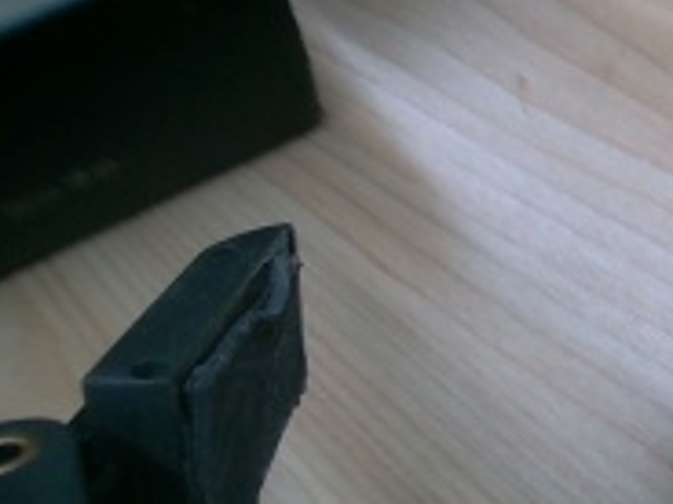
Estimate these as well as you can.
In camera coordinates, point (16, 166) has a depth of 13.0 cm.
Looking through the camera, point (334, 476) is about 12.3 cm away.
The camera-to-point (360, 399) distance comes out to 12.8 cm.
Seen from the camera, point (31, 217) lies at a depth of 13.9 cm.
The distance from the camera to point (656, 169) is 13.8 cm.
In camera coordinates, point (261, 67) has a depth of 13.4 cm.
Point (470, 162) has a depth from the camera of 14.6 cm.
